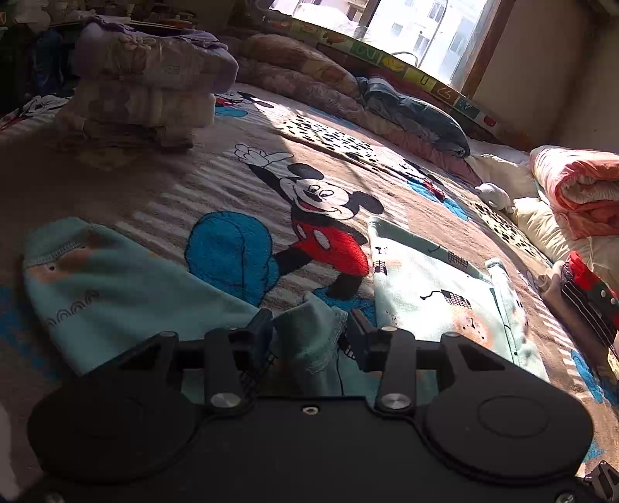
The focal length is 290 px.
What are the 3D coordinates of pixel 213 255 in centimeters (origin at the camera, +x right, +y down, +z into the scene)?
(-7.6, 0.5, 21.6)

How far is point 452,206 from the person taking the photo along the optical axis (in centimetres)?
65.6

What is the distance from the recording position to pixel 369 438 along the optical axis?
5.0cm

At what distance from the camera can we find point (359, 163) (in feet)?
1.925

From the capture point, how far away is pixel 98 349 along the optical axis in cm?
11.3

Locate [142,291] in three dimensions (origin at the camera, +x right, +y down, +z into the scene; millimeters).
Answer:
(-102, 25, 151)

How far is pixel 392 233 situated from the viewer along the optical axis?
13.95 inches

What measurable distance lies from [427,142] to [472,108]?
64.1cm

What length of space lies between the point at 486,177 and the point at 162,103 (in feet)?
4.337

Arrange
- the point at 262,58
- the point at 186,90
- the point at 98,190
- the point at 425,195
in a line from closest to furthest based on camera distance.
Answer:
the point at 98,190 → the point at 186,90 → the point at 425,195 → the point at 262,58

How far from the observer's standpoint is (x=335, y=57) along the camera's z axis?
1331 mm

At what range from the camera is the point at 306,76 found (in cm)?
109.4

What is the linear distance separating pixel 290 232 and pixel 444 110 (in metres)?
1.606

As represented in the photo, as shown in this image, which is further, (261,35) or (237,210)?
(261,35)

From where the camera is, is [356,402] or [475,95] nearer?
[356,402]

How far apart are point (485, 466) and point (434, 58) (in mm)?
1912

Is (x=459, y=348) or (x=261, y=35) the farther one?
(x=261, y=35)

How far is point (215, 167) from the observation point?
0.340m

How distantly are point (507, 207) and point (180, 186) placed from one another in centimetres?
119.1

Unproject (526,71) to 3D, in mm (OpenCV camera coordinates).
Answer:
(1383, -1145, 1189)

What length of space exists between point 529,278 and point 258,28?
1.685 m

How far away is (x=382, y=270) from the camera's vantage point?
0.273 m

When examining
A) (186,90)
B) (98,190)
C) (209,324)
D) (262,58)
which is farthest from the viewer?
(262,58)
